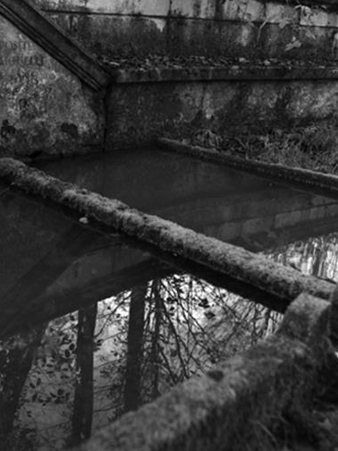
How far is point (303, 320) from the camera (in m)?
1.784
